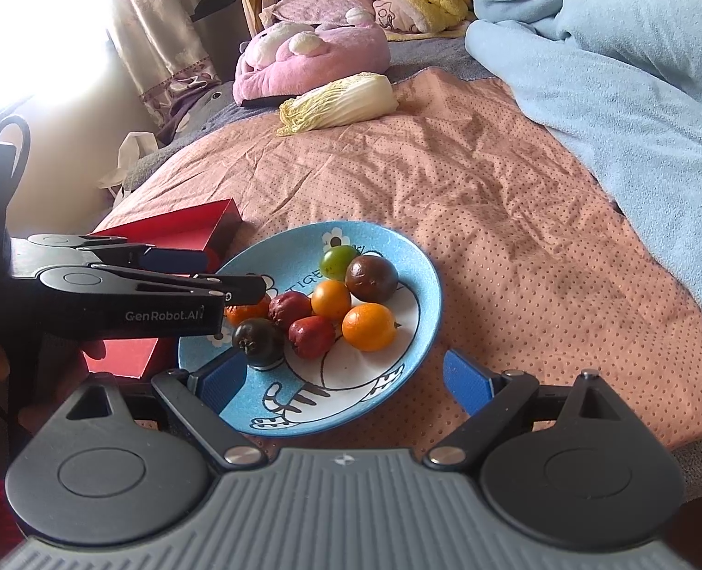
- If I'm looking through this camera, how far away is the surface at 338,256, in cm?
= 27.9
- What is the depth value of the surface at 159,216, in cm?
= 39.6
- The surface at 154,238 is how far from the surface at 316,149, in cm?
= 25.8
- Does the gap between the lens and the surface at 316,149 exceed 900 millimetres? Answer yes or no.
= No
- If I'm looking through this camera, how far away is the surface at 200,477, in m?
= 0.049
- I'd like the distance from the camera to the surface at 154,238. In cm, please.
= 41.5
